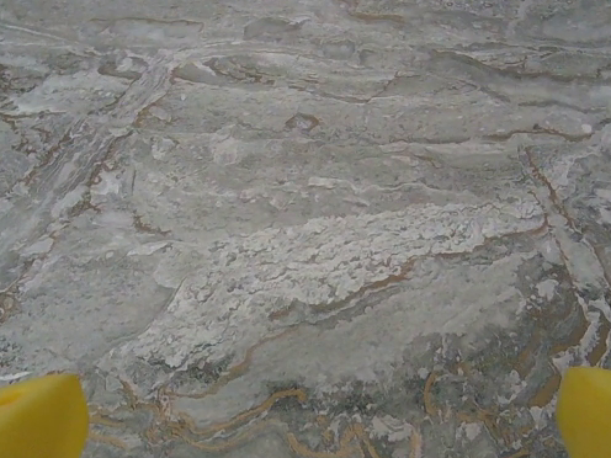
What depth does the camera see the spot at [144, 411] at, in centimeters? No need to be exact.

15 cm

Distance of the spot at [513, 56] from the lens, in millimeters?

236 mm

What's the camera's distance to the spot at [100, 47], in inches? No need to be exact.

10 in

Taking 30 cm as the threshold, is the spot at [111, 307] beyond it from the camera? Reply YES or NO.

NO

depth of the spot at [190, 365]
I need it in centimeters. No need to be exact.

16 cm

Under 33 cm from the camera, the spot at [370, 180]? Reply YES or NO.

YES

